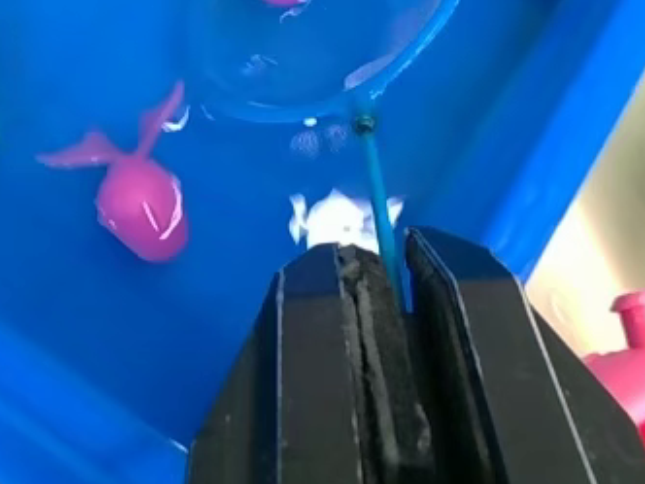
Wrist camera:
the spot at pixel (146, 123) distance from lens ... 7.1 in
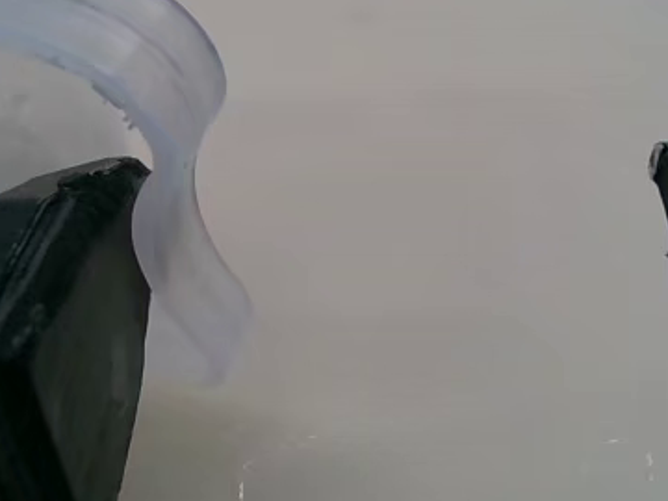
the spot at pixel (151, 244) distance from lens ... 3.5 in
